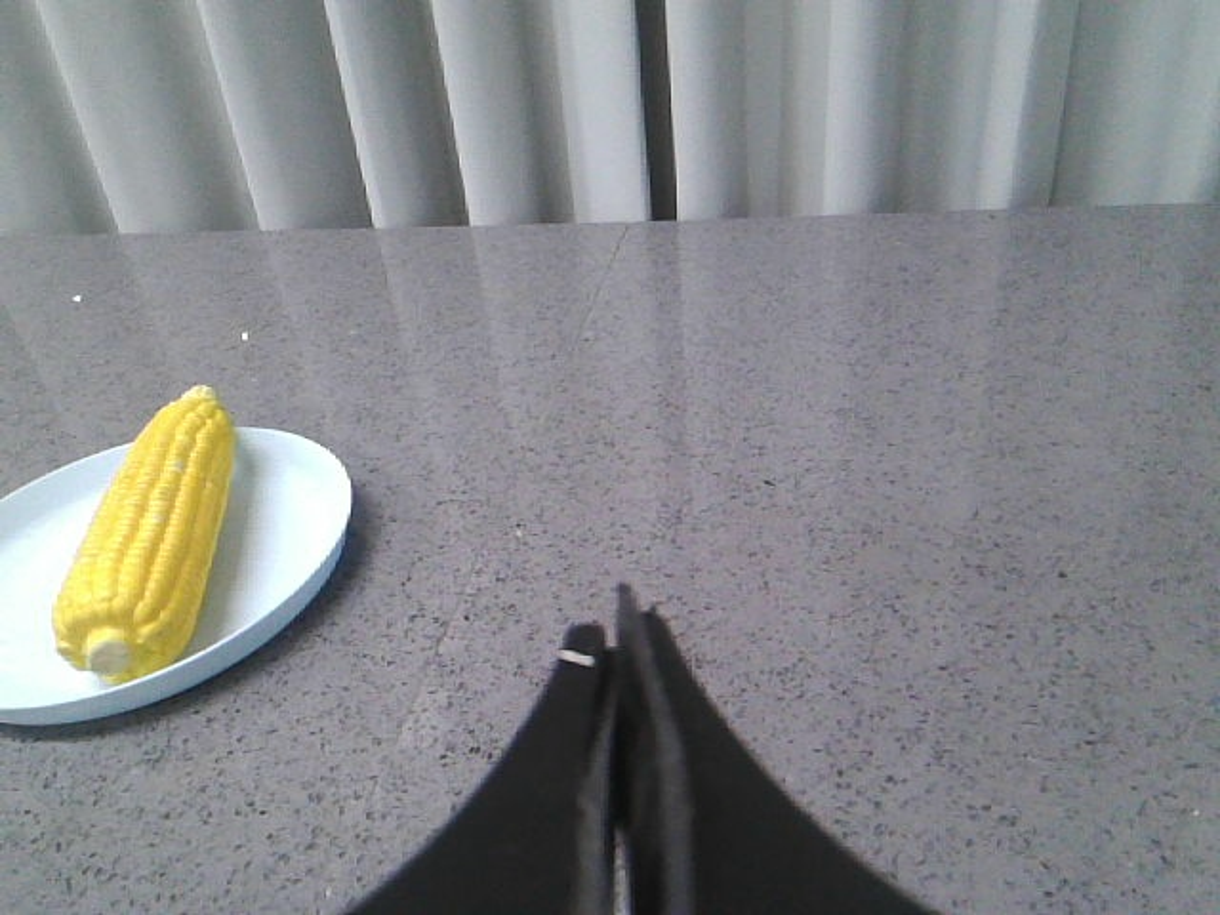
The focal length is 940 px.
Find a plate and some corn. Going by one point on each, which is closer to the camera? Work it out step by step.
Plate: pixel (288, 517), depth ≈ 44.0 cm
Corn: pixel (151, 532), depth ≈ 37.2 cm
Depths: 37.2 < 44.0
Answer: corn
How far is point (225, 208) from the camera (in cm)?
84.9
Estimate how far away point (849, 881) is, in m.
0.06
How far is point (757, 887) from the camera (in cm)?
6.3
